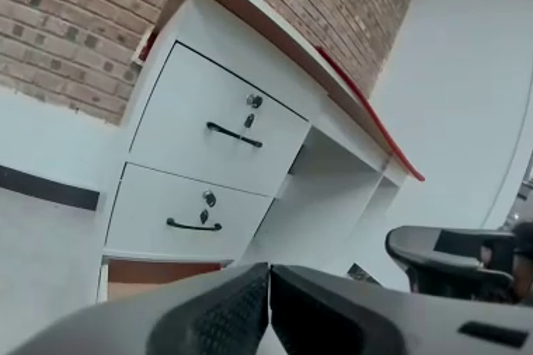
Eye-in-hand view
The estimated width of the drawer @ (194, 93) is 7.0 inches.
